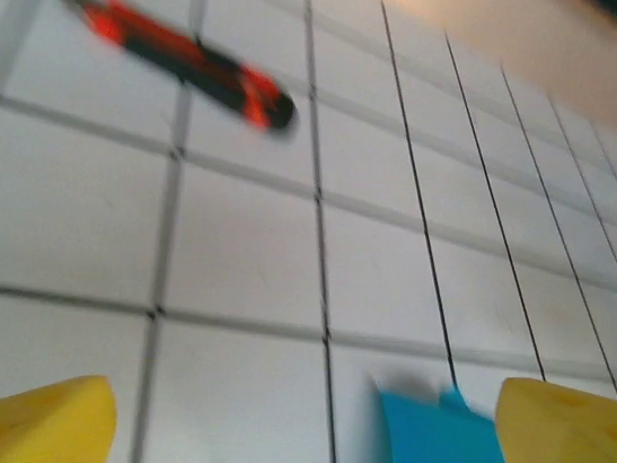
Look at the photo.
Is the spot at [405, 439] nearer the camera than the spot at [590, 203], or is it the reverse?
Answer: The spot at [405, 439].
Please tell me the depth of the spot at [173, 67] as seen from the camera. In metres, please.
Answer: 0.286 m.
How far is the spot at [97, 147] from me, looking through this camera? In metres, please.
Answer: 0.243 m.
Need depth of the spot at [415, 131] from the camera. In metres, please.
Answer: 0.417 m.
